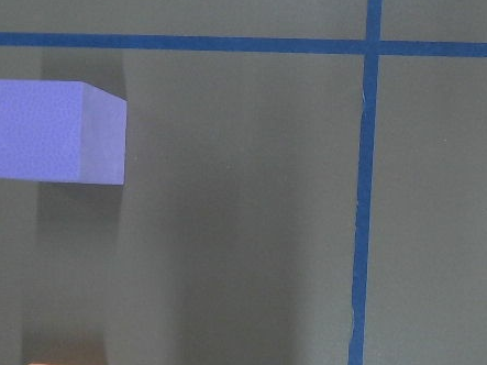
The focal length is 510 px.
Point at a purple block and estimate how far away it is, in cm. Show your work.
Pixel: (56, 132)
Edge pixels: (54, 180), (59, 81)
Size in pixels = sqrt((59 - 54)^2 + (180 - 81)^2) = 99 px
True size ≈ 6.1 cm
Depth = focal length * true size / size in pixels = 510 * 6.1 / 99 = 31.4 cm
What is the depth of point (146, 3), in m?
0.366
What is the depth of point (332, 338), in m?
0.357
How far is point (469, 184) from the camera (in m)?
0.350
